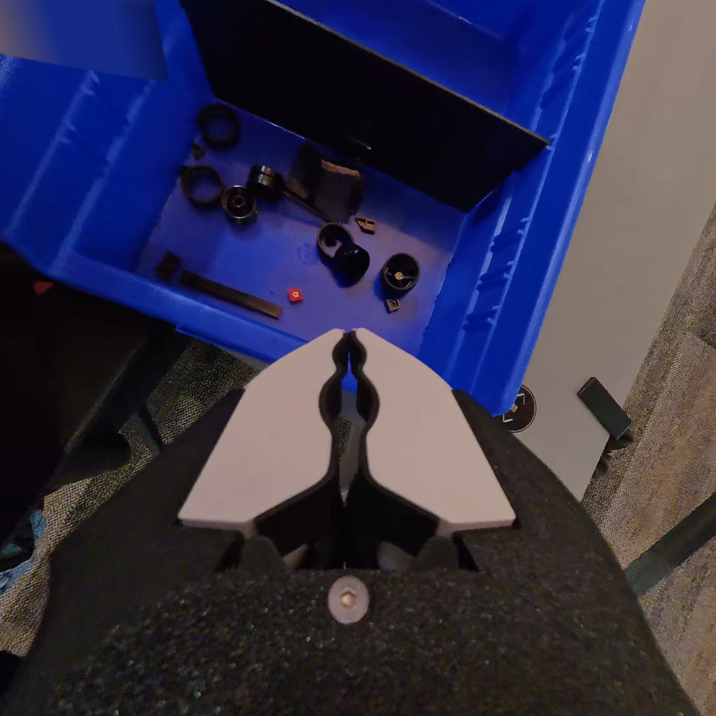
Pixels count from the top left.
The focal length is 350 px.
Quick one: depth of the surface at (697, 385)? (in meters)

around 1.092 meters

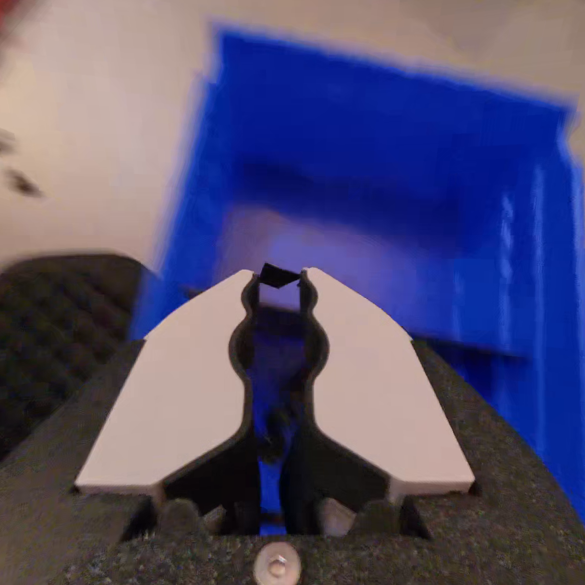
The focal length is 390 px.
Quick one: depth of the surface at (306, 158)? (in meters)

around 0.297 meters

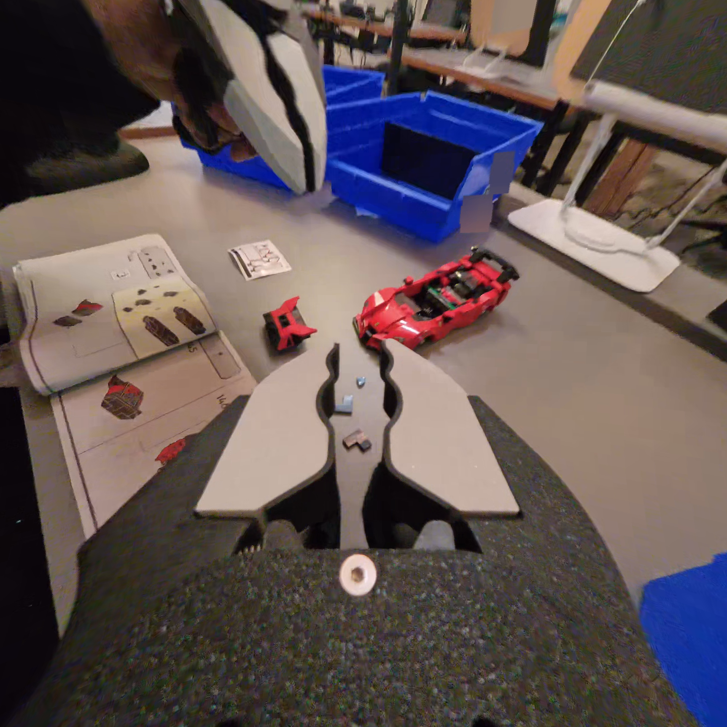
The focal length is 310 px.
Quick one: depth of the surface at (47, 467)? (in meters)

around 0.196 meters

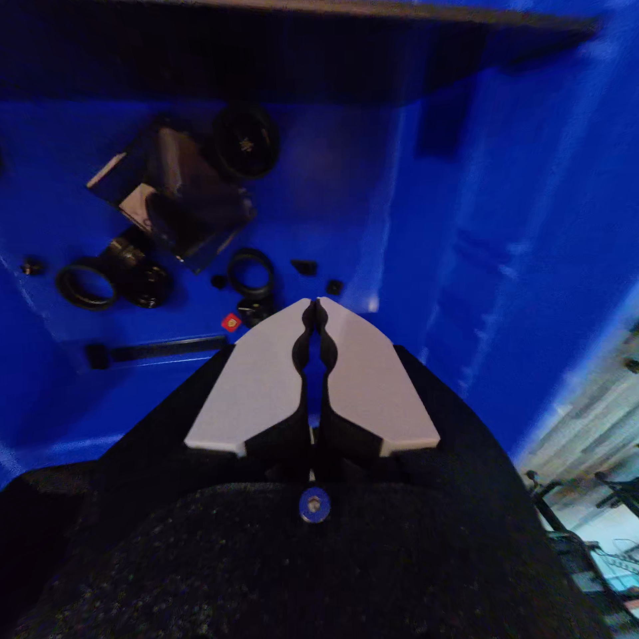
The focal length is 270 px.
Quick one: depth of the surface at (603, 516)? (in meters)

around 2.754 meters

